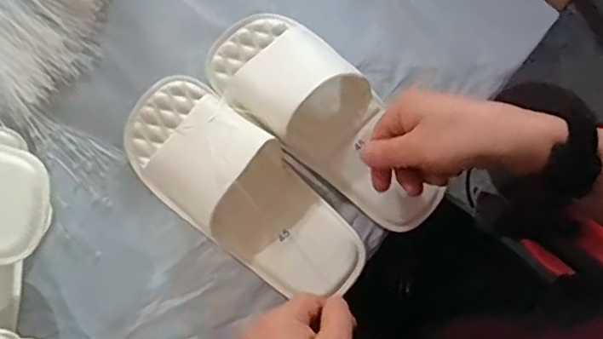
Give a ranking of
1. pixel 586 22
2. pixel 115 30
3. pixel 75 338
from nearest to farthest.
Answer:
pixel 75 338
pixel 115 30
pixel 586 22

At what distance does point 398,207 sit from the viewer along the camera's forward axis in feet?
1.622

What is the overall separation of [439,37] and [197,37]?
227 mm

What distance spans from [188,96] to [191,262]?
143 millimetres

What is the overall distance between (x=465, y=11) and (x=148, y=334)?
0.411 m

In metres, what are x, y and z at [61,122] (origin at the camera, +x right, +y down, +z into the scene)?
(-0.208, -0.041, 0.502)

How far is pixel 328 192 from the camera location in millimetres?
498

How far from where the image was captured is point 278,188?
488 millimetres

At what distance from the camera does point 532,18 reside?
1.795ft

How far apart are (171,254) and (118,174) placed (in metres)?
0.083

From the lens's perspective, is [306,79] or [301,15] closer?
[306,79]

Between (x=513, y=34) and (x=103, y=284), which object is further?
(x=513, y=34)

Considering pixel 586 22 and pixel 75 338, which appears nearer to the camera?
pixel 75 338

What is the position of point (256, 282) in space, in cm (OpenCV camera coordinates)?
(-3.7, 9.4, 48.0)

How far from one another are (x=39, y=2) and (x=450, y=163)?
385 mm

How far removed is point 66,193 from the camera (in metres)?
0.495

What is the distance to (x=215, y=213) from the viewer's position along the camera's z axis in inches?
18.97

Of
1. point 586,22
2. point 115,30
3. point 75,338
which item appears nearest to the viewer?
point 75,338

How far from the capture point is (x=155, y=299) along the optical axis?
480 millimetres

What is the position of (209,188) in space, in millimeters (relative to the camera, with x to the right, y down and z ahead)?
(-74, 15, 465)

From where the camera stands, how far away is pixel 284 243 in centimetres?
47.9

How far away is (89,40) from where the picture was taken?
524mm

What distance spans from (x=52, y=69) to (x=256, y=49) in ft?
0.591
